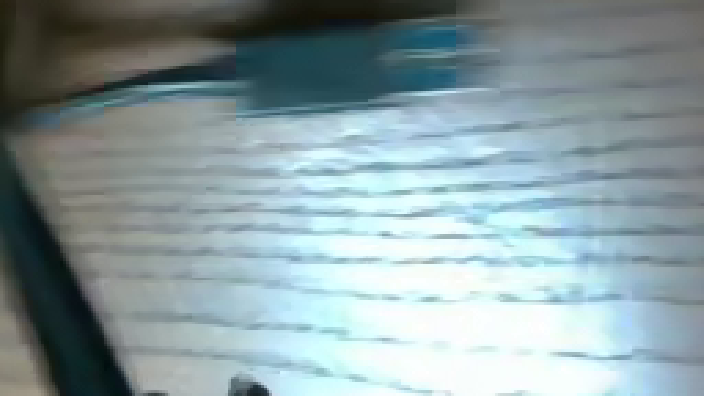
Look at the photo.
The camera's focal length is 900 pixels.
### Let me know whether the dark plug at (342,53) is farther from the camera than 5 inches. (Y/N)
Y.

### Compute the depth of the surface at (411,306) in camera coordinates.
6.7 inches.

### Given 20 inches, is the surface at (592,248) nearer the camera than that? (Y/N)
Y.

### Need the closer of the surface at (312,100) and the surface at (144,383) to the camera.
The surface at (312,100), I think.

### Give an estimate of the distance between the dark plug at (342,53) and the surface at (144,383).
~3.4 inches

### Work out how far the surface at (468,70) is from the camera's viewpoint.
The surface at (468,70) sits about 5.9 inches away.

